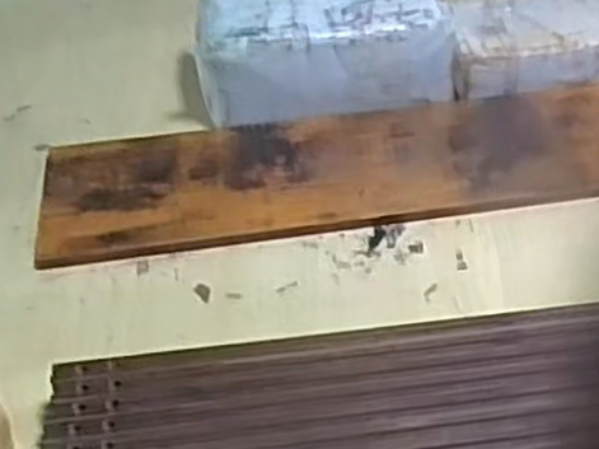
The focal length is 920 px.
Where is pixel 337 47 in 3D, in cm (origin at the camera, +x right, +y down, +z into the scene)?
(3.3, -14.9, 78.1)

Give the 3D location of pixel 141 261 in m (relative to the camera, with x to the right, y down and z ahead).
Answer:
(-0.119, 0.029, 0.728)

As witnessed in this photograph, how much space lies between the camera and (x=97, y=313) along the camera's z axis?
69.7 cm

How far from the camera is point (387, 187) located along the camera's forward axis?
2.508ft

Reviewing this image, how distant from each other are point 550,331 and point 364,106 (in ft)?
1.01

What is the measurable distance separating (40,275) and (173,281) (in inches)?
3.96

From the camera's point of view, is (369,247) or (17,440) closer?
(17,440)

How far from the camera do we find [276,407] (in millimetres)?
562

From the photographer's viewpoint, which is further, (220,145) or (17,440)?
(220,145)

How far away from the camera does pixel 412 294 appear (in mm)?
687

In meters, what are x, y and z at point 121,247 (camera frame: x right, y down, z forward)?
(-0.136, 0.018, 0.736)

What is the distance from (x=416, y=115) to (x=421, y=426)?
356 millimetres

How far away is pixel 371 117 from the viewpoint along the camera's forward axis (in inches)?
32.46

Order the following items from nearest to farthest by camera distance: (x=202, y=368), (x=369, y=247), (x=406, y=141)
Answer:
(x=202, y=368) → (x=369, y=247) → (x=406, y=141)

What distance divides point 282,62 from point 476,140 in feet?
0.59

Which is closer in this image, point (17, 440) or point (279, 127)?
point (17, 440)

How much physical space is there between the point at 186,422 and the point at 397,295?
0.648 feet

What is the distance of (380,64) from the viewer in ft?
2.60

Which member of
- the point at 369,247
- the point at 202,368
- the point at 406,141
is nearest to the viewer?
the point at 202,368

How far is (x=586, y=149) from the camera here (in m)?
0.78

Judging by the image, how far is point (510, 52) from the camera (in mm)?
808

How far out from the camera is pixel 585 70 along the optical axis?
813 mm

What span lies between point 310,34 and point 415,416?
36.2 cm
